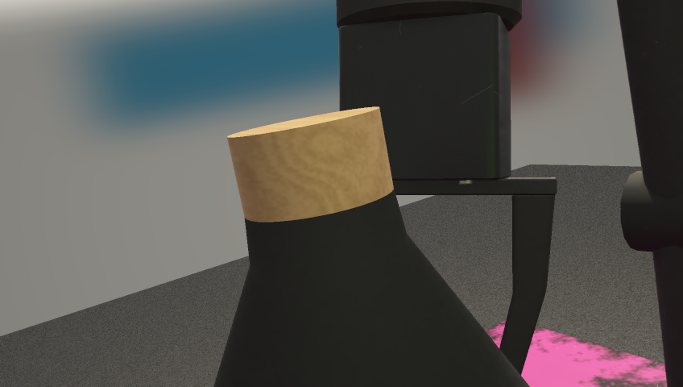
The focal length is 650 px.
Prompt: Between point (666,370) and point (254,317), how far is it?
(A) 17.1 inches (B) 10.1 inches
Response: A

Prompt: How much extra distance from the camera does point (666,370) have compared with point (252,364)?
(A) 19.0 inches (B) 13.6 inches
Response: B

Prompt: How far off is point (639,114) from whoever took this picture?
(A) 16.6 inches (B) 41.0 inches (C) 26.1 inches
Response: A

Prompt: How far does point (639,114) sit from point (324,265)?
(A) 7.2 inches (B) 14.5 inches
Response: B

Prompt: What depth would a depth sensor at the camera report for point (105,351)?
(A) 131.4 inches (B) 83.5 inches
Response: A

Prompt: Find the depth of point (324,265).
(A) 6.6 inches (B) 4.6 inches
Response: B

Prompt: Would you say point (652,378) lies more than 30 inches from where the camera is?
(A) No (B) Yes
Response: A

